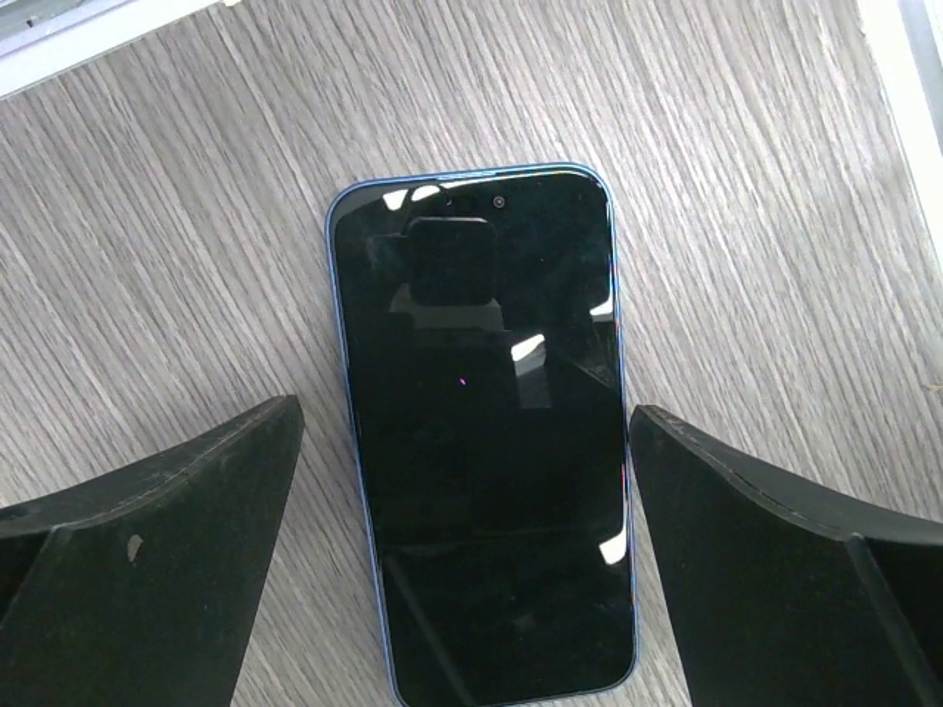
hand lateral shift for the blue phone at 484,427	Right 6mm.
